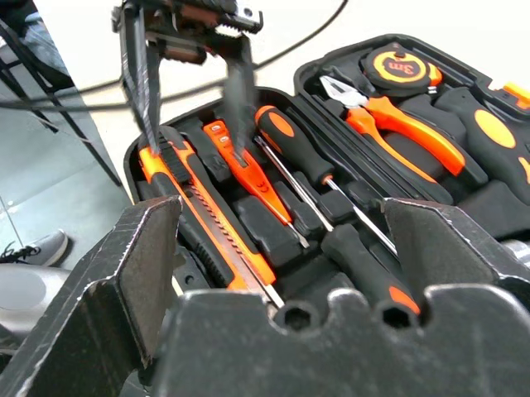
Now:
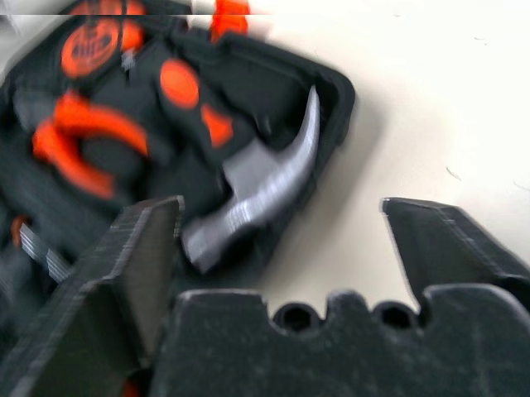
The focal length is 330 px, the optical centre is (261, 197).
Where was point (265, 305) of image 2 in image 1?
on the gripper
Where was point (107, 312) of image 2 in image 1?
on the gripper
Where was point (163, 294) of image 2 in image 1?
on the gripper
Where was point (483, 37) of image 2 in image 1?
out of view
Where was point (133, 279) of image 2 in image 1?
on the gripper
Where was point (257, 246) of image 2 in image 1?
out of view
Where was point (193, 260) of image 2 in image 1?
hidden
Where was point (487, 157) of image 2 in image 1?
out of view
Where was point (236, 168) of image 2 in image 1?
out of view
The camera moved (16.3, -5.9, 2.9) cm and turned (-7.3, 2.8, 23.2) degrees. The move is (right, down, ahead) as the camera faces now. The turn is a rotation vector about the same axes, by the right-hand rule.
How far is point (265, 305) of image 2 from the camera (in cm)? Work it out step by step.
Match in image 1: it moves with the camera, so can't triangulate
Depth ~ 5.5 cm
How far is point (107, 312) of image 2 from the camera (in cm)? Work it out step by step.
Match in image 1: it moves with the camera, so can't triangulate
Depth ~ 6.1 cm
